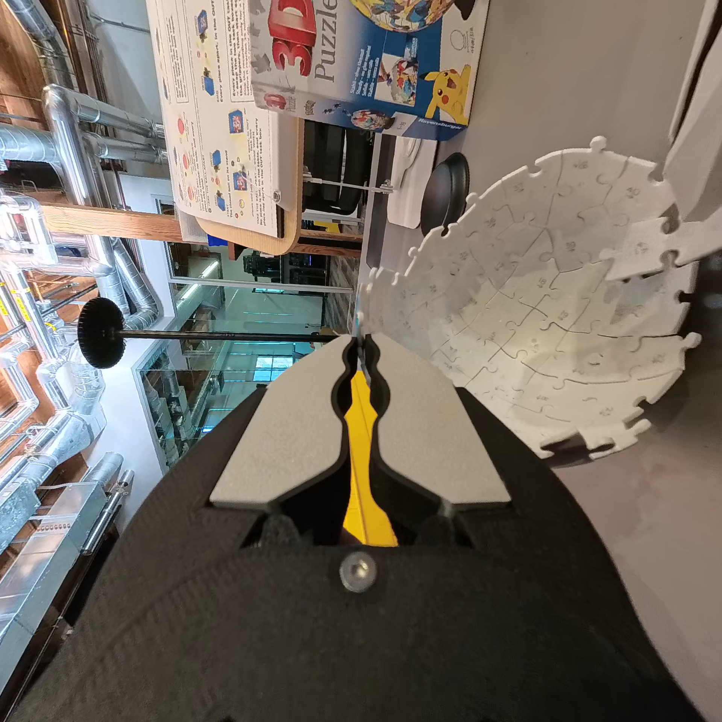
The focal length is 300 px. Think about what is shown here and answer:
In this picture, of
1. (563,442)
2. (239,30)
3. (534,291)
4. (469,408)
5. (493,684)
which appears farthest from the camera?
(239,30)

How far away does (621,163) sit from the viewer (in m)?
0.117

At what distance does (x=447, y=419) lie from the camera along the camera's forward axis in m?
0.083

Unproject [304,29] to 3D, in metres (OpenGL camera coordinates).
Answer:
(-0.044, 0.255, -0.233)

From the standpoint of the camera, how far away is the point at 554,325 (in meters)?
0.168

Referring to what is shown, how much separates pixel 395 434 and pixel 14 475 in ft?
11.550

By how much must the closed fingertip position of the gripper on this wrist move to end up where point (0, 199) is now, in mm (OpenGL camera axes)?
(-2229, 987, -1728)

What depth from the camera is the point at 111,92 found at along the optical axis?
10.880 ft

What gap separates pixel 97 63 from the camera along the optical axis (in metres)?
3.082

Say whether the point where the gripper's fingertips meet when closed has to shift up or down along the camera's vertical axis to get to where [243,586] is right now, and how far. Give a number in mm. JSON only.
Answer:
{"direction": "down", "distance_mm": 45}

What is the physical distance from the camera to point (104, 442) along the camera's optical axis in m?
3.427

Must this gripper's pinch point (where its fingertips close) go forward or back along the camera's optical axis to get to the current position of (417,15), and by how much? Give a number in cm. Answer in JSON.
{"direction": "forward", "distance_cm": 10.2}

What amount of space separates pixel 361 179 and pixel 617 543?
6.130ft

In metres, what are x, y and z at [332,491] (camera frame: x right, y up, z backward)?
(-0.007, -0.030, -0.071)

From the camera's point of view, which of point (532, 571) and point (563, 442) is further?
point (563, 442)

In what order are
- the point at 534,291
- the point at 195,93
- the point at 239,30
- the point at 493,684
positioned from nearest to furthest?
1. the point at 493,684
2. the point at 534,291
3. the point at 239,30
4. the point at 195,93

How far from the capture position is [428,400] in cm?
8.9

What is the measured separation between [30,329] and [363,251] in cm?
317.9

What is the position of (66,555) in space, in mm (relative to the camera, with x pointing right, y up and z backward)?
(-2602, -1715, -2675)

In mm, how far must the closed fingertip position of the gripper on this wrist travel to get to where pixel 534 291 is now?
107

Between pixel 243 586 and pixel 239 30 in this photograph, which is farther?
pixel 239 30

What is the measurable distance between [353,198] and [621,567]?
192.6 cm

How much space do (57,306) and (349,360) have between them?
394.2 cm

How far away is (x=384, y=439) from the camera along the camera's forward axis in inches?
3.03

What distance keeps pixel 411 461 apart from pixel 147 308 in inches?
168.53

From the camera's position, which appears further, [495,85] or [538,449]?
[495,85]

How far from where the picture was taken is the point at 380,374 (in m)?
0.099
